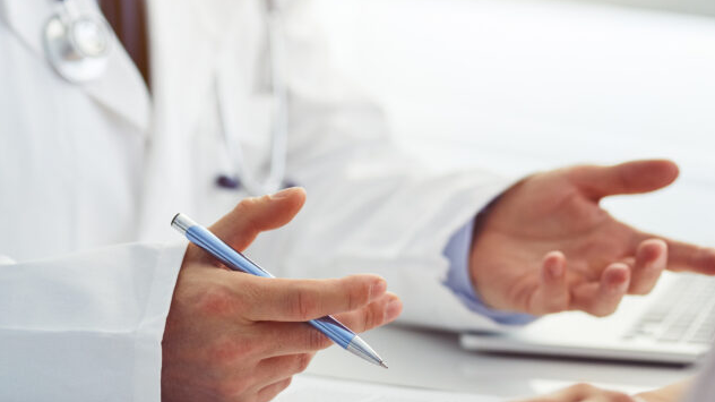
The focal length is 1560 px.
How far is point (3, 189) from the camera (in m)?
1.027
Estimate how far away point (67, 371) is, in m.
0.798
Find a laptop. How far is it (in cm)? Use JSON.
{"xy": [627, 328], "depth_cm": 109.6}
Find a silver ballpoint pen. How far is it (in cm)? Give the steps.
Position in the image: (256, 270)
Endpoints: (173, 217), (386, 367)
Apparent size = √((386 - 173)² + (367 - 217)²) = 261 px
Physical size ≈ 13.4 cm
Distance from the camera = focal length · physical size / apparent size = 1560 · 13.4 / 261 = 80.1 cm
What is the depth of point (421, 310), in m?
1.086
